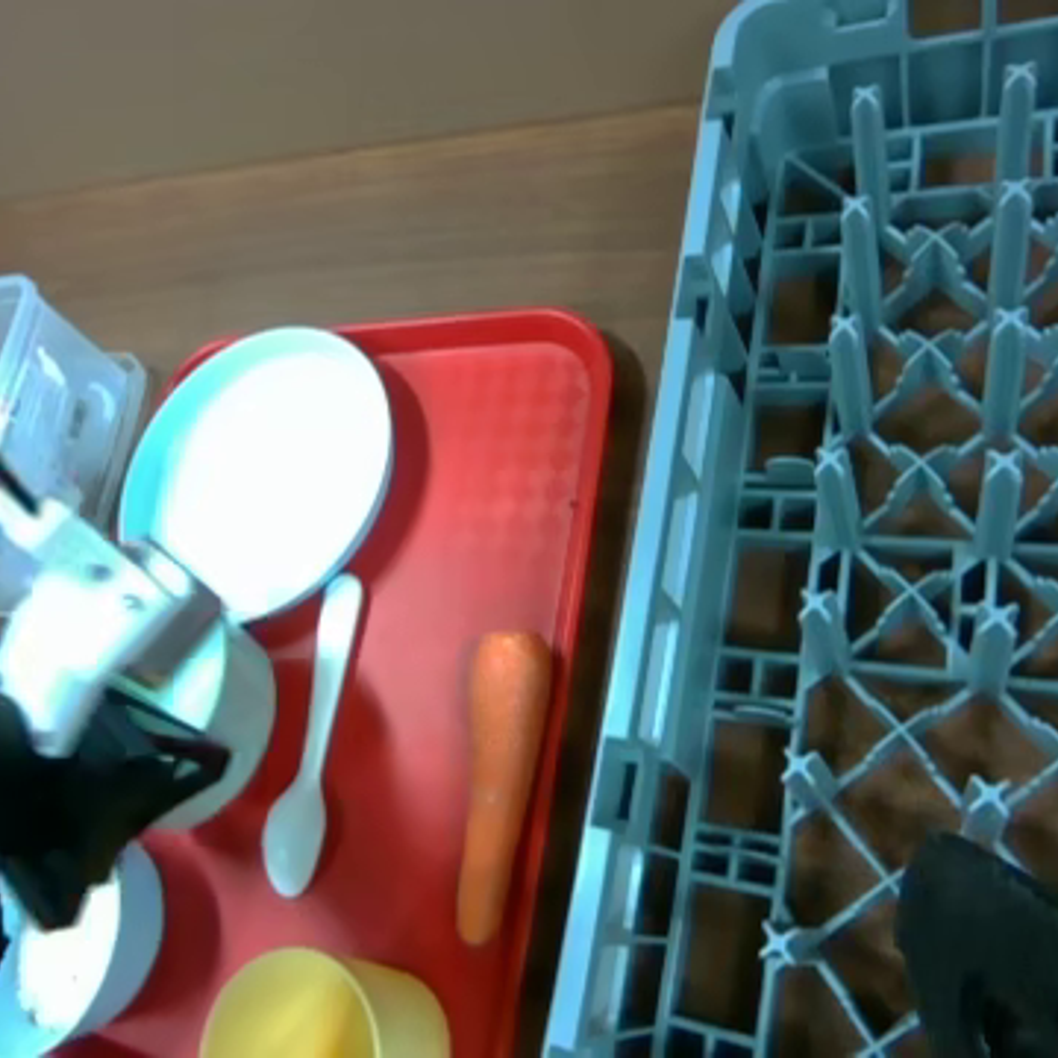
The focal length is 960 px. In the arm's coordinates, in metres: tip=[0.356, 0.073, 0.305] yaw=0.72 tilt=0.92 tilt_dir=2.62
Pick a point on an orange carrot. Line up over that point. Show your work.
Orange carrot: at (509, 677)
Where the gripper would land: (757, 932)
Gap right in the image ~ -0.095 m
Gap up in the image ~ 0.103 m
Image right, in the arm's axes = (cos(yaw), sin(yaw)) = (cos(0.72), sin(0.72)) = (0.752, 0.659)
Image up, in the arm's axes = (-sin(yaw), cos(yaw)) = (-0.659, 0.752)
Move = gap right * image right + gap up * image up = -0.095 * (0.752, 0.659) + 0.103 * (-0.659, 0.752) = (-0.139, 0.015) m
Target = tip + move = (0.356, 0.073) + (-0.139, 0.015) = (0.217, 0.088) m
Length of the move = sqrt((-0.139)**2 + 0.015**2) = 0.140 m
Lined up before the move (within 0.02 m)? 0.140 >= 0.02, so no
